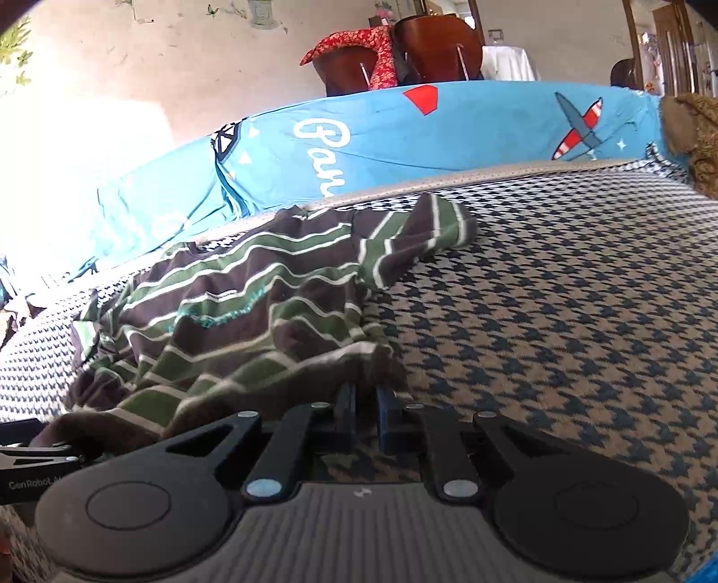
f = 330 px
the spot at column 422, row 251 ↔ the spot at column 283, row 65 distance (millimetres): 1496
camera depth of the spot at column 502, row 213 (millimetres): 365
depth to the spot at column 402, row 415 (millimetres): 95
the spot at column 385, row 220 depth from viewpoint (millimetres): 391
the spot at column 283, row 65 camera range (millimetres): 1227
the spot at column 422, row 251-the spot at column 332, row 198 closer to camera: spot at column 422, row 251
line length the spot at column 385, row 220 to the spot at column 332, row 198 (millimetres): 133
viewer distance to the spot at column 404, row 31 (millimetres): 910
